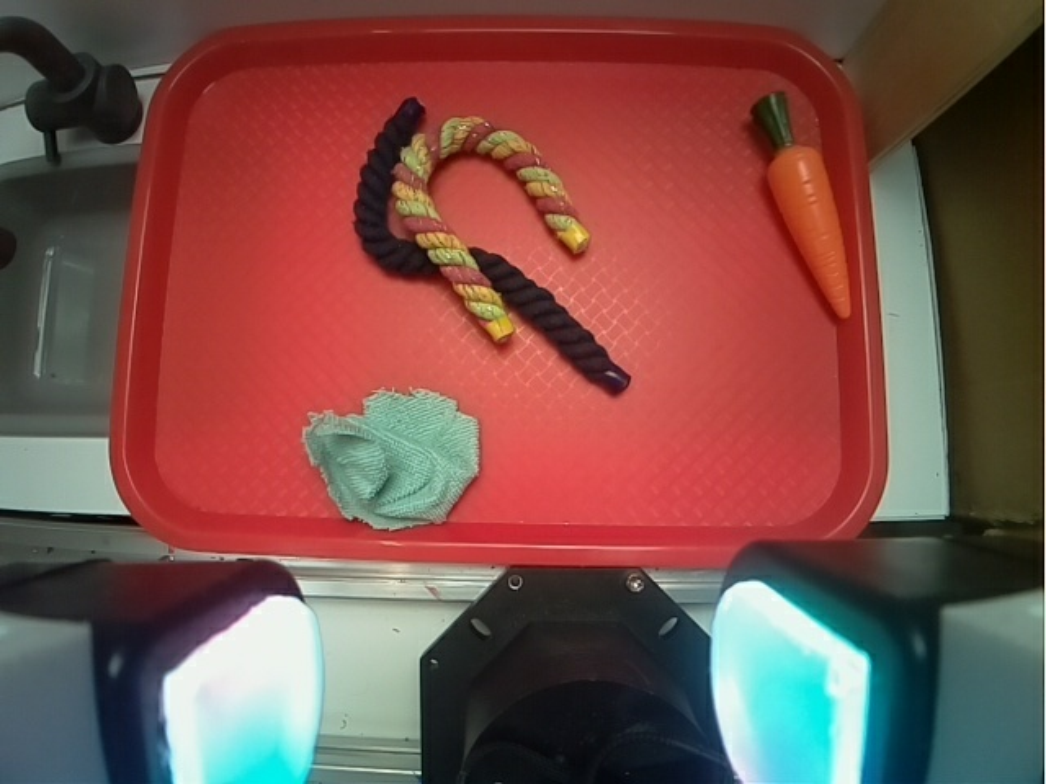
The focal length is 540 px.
(1) Can you tell me if the cloth at x=393, y=456 is narrow enough for a gripper that opens to 60 mm?
Solution: No
(2) left or right: which way does the carrot at x=811, y=203 go to reach the cloth at x=393, y=456?
Solution: Left
(3) The cloth at x=393, y=456 doesn't move. Which way, right or left, does the tray at x=736, y=443 need to travel in the image to reach it?
Solution: Left
